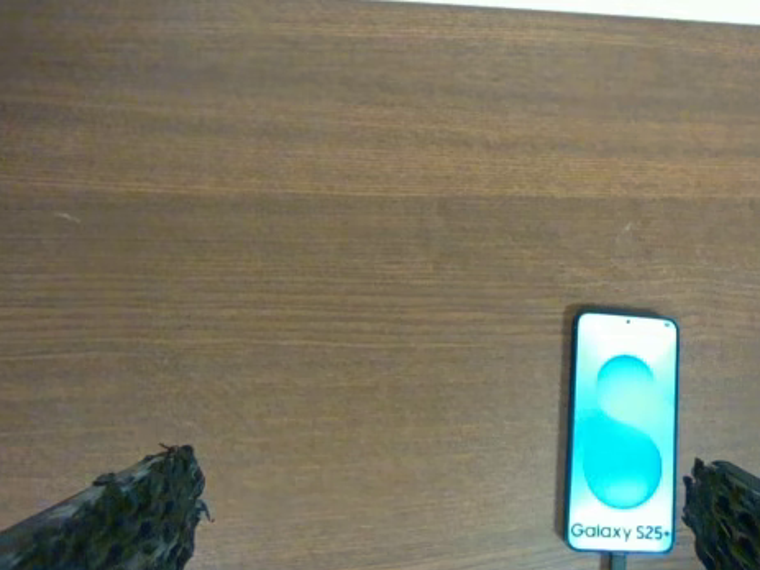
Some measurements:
What side-to-side motion aligns the claw with the slim blue-screened smartphone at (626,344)? A rough figure will do. 5 inches to the right
how far ahead of the gripper tips is the slim blue-screened smartphone along its axis
A rough figure will do. About 10 inches
